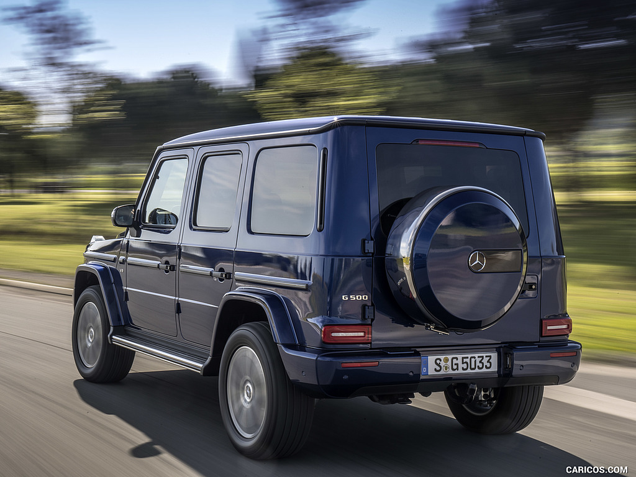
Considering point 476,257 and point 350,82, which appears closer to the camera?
point 476,257

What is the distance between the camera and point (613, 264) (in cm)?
1508

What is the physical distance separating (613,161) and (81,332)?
713 inches

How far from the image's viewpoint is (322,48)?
20656 millimetres

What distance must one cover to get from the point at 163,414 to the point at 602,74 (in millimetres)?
16247

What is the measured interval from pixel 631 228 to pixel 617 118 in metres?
2.81

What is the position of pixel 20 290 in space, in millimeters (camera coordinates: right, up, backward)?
(-5182, -913, -13047)

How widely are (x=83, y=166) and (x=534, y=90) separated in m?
23.0

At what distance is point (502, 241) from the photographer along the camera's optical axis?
407cm

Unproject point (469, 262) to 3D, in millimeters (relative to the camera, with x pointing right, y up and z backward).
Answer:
(801, -127, -3971)

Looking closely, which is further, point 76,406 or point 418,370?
point 76,406

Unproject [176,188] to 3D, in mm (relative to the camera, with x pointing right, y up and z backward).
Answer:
(-1074, 380, -5699)

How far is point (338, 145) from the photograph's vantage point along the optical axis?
4129mm

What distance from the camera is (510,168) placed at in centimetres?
459

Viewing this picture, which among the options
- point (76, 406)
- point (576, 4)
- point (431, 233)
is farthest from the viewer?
point (576, 4)

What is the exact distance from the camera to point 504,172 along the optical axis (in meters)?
4.56

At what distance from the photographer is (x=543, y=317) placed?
448cm

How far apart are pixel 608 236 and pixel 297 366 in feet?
52.3

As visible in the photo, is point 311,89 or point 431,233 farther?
point 311,89

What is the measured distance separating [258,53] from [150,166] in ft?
56.1

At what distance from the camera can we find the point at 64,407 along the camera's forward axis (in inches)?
213

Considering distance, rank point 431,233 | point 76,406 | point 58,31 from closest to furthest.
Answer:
1. point 431,233
2. point 76,406
3. point 58,31

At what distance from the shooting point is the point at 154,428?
4.92 m
